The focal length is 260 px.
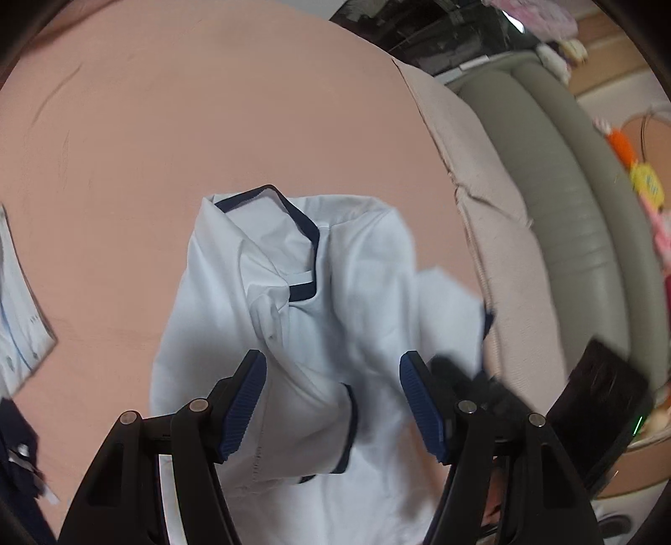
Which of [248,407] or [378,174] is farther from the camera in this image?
[378,174]

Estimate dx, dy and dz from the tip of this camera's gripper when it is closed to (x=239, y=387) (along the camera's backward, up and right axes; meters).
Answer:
(0.048, -0.001, -0.033)

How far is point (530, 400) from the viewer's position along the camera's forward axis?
411 millimetres

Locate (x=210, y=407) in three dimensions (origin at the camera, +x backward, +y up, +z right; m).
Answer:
(-0.069, -0.039, -0.039)

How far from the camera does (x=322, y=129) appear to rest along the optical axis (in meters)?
0.314

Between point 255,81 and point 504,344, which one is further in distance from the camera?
point 504,344

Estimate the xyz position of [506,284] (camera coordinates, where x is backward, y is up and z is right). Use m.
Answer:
(-0.474, 0.005, 0.383)

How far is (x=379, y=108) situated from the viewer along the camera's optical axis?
43.7cm

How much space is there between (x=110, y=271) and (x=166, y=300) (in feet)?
0.176

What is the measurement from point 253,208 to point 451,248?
13.90 inches

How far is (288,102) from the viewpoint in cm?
29.3

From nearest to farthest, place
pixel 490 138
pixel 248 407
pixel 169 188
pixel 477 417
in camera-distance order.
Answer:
pixel 477 417
pixel 248 407
pixel 169 188
pixel 490 138

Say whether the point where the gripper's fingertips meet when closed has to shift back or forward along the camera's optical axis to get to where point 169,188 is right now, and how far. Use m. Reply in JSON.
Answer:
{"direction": "forward", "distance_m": 0.052}

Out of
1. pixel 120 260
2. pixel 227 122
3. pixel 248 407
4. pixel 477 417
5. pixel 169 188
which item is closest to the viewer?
pixel 477 417

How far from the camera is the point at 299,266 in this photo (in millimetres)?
231

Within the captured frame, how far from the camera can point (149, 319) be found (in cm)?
15.5

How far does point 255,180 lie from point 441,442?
0.256m

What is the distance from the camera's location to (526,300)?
0.498 m

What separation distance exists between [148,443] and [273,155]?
28.1 centimetres

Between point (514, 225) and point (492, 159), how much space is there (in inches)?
10.66

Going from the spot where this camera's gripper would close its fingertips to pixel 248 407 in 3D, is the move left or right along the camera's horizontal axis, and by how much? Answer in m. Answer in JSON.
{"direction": "left", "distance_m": 0.031}

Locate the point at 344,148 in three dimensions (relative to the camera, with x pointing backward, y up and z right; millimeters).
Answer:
(-328, 196, 17)

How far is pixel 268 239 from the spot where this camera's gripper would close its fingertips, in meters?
0.136

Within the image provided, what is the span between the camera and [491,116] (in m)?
0.740

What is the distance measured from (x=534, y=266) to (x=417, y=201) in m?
0.473

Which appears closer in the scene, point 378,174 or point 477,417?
point 477,417

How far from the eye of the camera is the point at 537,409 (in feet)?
1.343
